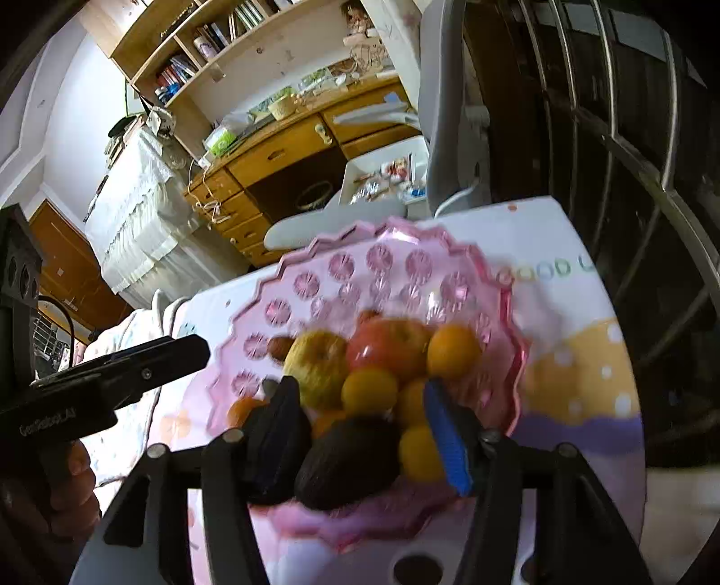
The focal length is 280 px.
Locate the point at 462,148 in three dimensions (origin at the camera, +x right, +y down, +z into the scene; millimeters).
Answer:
(159, -253, 357)

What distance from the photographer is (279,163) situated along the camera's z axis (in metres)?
0.971

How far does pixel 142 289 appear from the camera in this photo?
5.296 ft

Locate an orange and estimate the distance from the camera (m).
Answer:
(369,389), 0.158 m

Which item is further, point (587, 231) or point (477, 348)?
point (587, 231)

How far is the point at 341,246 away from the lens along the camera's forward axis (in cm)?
27.6

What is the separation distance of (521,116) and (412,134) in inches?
17.71

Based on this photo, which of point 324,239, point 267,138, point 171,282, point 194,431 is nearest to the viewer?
point 324,239

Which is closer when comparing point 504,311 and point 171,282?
point 504,311

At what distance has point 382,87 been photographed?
683mm

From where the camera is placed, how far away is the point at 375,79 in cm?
71.4

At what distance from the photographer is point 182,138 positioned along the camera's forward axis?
3.426 ft

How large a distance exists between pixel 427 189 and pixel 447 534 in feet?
1.431

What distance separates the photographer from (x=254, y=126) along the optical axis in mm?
1080

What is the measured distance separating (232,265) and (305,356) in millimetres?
1522

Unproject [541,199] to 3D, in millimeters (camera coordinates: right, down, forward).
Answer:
(223, -137, 267)

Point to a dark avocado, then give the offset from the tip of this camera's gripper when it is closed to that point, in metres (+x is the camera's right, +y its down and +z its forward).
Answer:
(349, 459), offset (-0.008, 0.049, 0.011)

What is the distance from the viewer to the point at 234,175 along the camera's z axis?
1019mm

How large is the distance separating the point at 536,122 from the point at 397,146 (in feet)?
1.314
